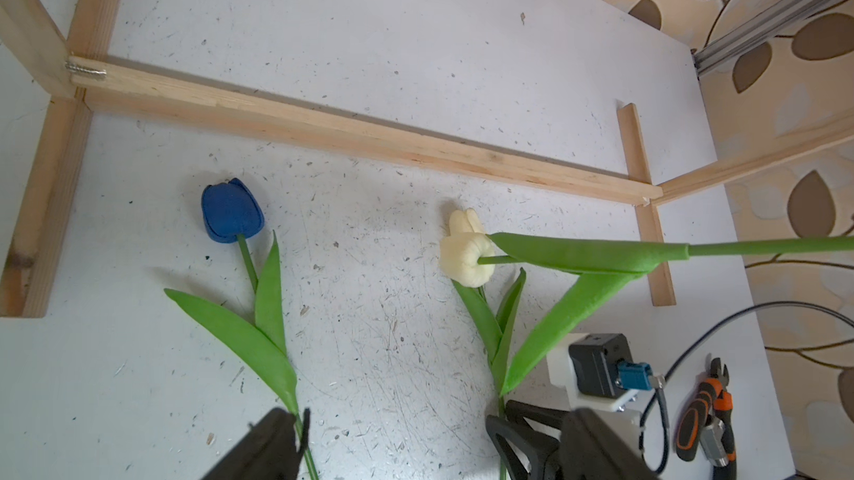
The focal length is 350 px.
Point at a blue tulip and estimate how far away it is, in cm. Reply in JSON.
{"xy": [233, 210], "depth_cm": 24.2}
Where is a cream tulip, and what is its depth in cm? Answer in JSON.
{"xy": [480, 316], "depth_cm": 33.2}
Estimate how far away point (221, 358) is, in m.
0.243
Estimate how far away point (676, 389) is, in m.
0.441
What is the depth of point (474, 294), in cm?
33.3
